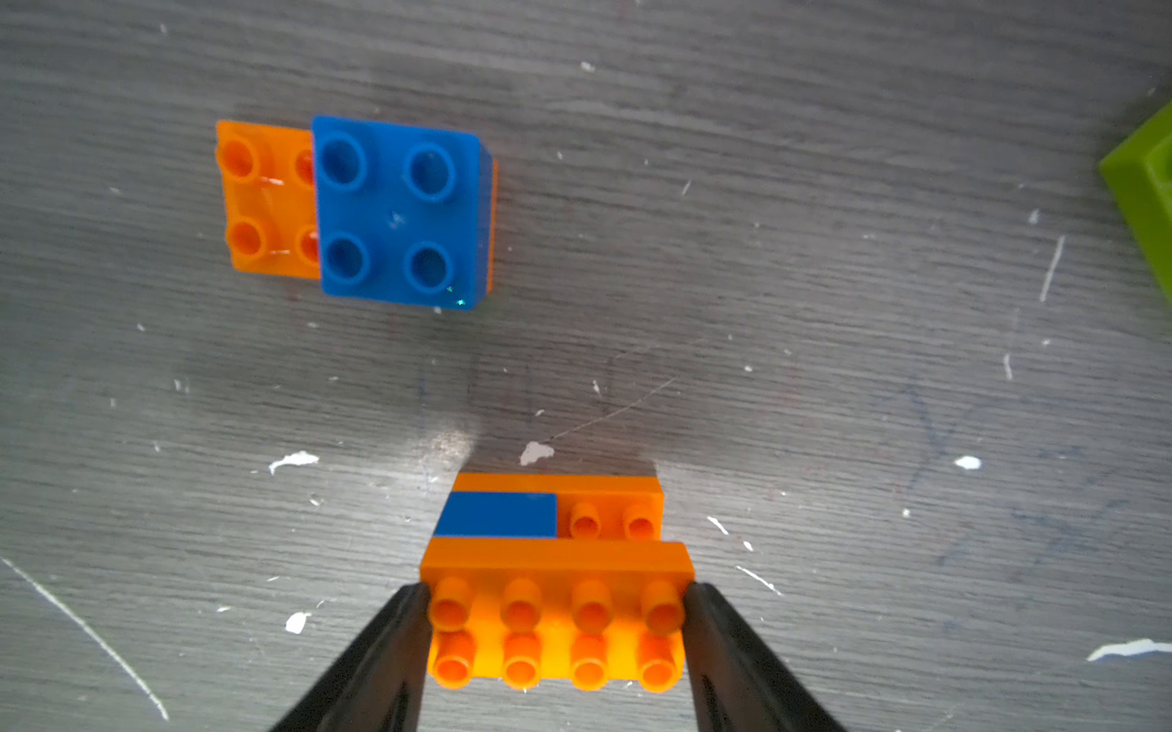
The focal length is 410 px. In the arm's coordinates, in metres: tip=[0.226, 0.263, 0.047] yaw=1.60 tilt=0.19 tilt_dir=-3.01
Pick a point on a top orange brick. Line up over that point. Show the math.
Top orange brick: pixel (558, 640)
Spot straight below the gripper: (574, 601)
Error right in the image ≈ -0.004 m
Error up in the image ≈ -0.005 m
Image right, in the arm's axes = (cos(yaw), sin(yaw)) = (cos(1.60), sin(1.60)) = (-0.029, 1.000)
Image up, in the arm's axes = (-sin(yaw), cos(yaw)) = (-1.000, -0.029)
Move = error right × image right + error up × image up = -0.004 × (-0.029, 1.000) + (-0.005) × (-1.000, -0.029) = (0.005, -0.004) m
New position = tip + move = (0.226, 0.263) + (0.005, -0.004) = (0.231, 0.259) m
Length of the move = √(0.005² + (-0.004)²) = 0.006 m
Already lined up (within 0.02 m)? 0.006 < 0.02, so yes
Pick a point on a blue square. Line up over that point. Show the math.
Blue square: pixel (395, 209)
Spot straight below the gripper: (574, 601)
Error right in the image ≈ -0.036 m
Error up in the image ≈ 0.081 m
Image right, in the arm's axes = (cos(yaw), sin(yaw)) = (cos(1.60), sin(1.60)) = (-0.029, 1.000)
Image up, in the arm's axes = (-sin(yaw), cos(yaw)) = (-1.000, -0.029)
Move = error right × image right + error up × image up = -0.036 × (-0.029, 1.000) + 0.081 × (-1.000, -0.029) = (-0.080, -0.038) m
New position = tip + move = (0.226, 0.263) + (-0.080, -0.038) = (0.146, 0.225) m
Length of the move = √((-0.080)² + (-0.038)²) = 0.089 m
Already lined up (within 0.02 m)? 0.089 ≥ 0.02, so no
